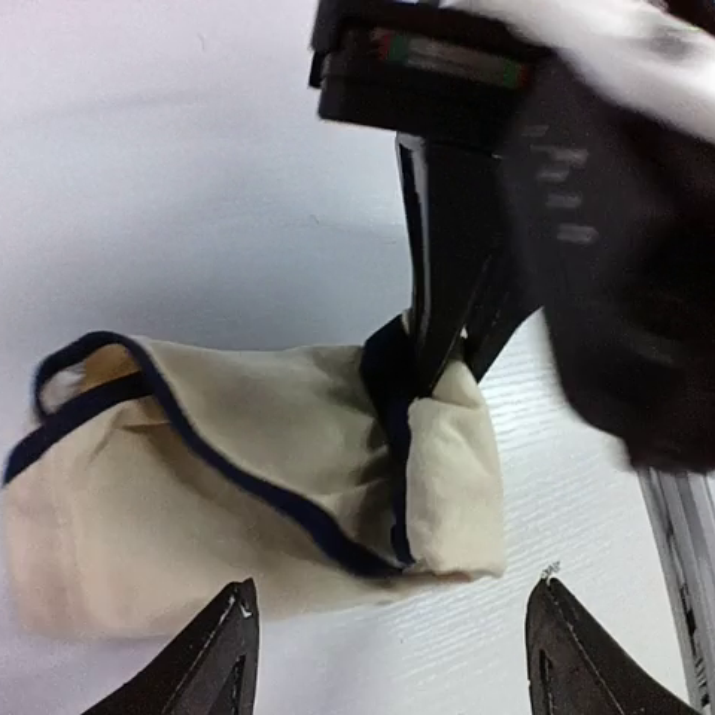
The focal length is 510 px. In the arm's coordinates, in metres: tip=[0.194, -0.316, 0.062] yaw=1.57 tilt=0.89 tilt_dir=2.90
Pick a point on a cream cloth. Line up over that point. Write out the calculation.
Cream cloth: pixel (188, 469)
Spot straight below the gripper: (347, 593)
Error right in the picture ≈ -0.048 m
Error up in the picture ≈ 0.033 m
Picture right, in the arm's axes = (cos(yaw), sin(yaw)) = (cos(1.57), sin(1.57)) = (0.001, 1.000)
Picture up, in the arm's axes = (-sin(yaw), cos(yaw)) = (-1.000, 0.001)
Move = error right × picture right + error up × picture up = -0.048 × (0.001, 1.000) + 0.033 × (-1.000, 0.001) = (-0.033, -0.048) m
Goal = tip + move = (0.194, -0.316) + (-0.033, -0.048) = (0.161, -0.364) m
Length of the move = √((-0.033)² + (-0.048)²) = 0.058 m
Already lined up (within 0.02 m)? 0.058 ≥ 0.02, so no
